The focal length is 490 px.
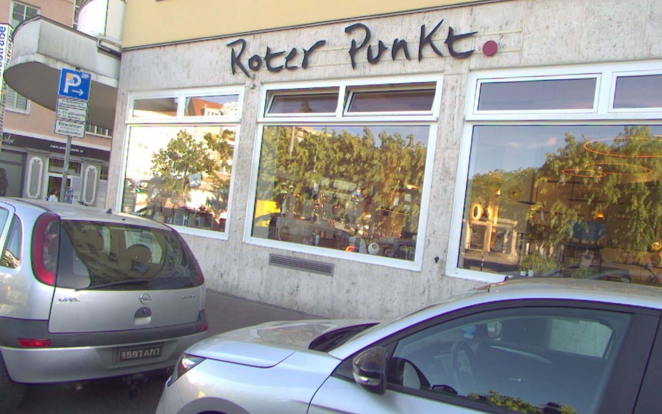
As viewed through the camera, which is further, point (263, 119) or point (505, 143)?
point (505, 143)

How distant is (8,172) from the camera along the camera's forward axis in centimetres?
2470

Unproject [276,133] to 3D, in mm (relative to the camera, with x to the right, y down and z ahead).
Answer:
(-944, -1219, 8714)

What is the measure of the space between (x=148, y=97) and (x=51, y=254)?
286 inches

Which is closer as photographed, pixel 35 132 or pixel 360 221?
pixel 360 221

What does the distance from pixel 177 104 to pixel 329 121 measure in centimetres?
538

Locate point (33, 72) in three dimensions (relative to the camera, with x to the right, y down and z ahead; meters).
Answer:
(-5.90, -2.56, 10.28)

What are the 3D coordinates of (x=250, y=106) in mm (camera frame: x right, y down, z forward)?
(-1350, -1619, 8492)

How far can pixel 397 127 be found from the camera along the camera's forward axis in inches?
278

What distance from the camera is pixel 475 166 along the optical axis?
671 cm

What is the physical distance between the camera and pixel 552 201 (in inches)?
722

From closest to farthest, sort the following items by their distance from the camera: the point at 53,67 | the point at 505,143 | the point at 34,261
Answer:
the point at 34,261
the point at 53,67
the point at 505,143

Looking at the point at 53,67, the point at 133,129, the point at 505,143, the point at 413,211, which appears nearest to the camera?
the point at 53,67

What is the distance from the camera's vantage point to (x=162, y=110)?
442 inches

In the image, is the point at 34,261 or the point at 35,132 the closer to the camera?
the point at 34,261

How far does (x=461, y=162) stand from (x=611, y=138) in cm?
194

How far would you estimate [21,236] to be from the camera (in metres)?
3.45

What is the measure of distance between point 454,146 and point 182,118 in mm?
5446

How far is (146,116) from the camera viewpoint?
35.5ft

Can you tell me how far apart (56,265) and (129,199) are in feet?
24.7

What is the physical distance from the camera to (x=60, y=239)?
11.5 feet

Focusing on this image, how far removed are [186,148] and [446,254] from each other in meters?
7.52

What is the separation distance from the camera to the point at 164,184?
11210mm
